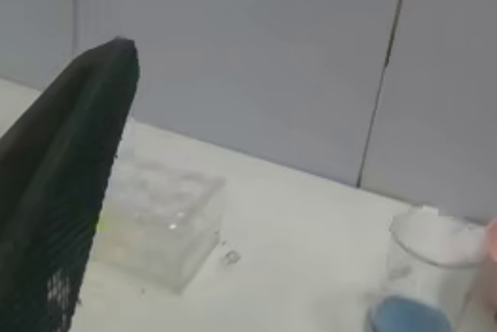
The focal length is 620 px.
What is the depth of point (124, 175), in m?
0.581
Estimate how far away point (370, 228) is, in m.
0.671
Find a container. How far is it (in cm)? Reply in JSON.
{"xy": [437, 247], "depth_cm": 51.4}
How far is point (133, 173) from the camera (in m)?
0.582
